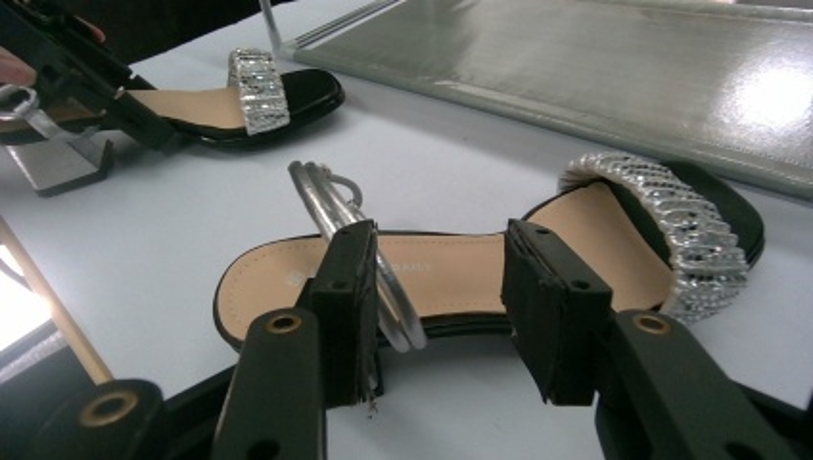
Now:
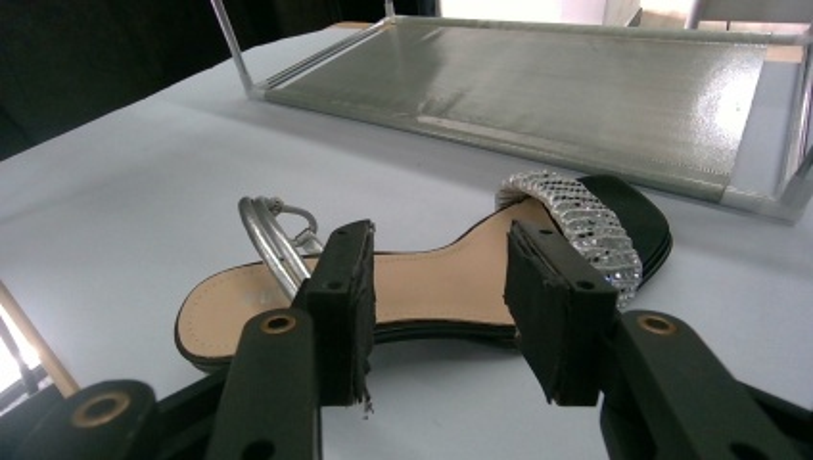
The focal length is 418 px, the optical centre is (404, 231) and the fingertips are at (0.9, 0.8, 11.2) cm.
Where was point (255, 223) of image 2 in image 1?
[312, 192]
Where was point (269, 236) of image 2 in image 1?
[327, 207]
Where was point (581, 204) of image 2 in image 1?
[676, 192]
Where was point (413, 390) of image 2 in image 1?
[465, 385]
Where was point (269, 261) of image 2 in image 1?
[327, 233]
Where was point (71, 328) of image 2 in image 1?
[92, 294]
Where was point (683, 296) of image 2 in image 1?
[777, 304]
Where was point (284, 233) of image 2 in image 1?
[344, 202]
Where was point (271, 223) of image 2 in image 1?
[330, 192]
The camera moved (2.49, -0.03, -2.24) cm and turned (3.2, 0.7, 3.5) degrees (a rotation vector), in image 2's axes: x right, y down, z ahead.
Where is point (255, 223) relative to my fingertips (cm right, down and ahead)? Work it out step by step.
In image 1: (312, 192)
Lens distortion: small
Without the rotation = (312, 192) rotated by (-3.2, -0.7, -3.5) degrees = (305, 221)
Disparity in x = 305 - 255 = 50 px
Pixels from centre = 305 - 404 = -99 px
Depth = (focal length * move right - pixels from centre * move ahead) / disparity = (418 * 2.49 - (-99) * (-2.24)) / 50 = (1040.82 - 221.76) / 50 = 819.06 / 50 = 16.4 cm
Right of the camera = (x - centre x) * depth / focal length = (255 - 404) * 16.4 / 418 = -5.8 cm
Down from the camera = (y - centre y) * depth / focal length = (223 - 231) * 16.4 / 418 = -0.3 cm
From the fingertips = (right, down, depth) - fingertips = (-5.8, -0.3, 16.4) - (0.9, 0.8, 11.2) = (-6.7, -1.1, 5.2) cm
Would closing now pinch that exact spot? no
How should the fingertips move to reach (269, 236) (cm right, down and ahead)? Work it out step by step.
In image 1: (327, 207)
Lens distortion: small
Without the rotation = (327, 207) rotated by (-3.2, -0.7, -3.5) degrees = (321, 235)
Disparity in x = 321 - 269 = 52 px
Pixels from centre = 321 - 404 = -83 px
Depth = (focal length * move right - pixels from centre * move ahead) / disparity = (418 * 2.49 - (-83) * (-2.24)) / 52 = (1040.82 - 185.92) / 52 = 854.9 / 52 = 16.4 cm
Right of the camera = (x - centre x) * depth / focal length = (269 - 404) * 16.4 / 418 = -5.3 cm
Down from the camera = (y - centre y) * depth / focal length = (236 - 231) * 16.4 / 418 = 0.2 cm
From the fingertips = (right, down, depth) - fingertips = (-5.3, 0.2, 16.4) - (0.9, 0.8, 11.2) = (-6.2, -0.6, 5.2) cm
Would closing now pinch that exact spot? no
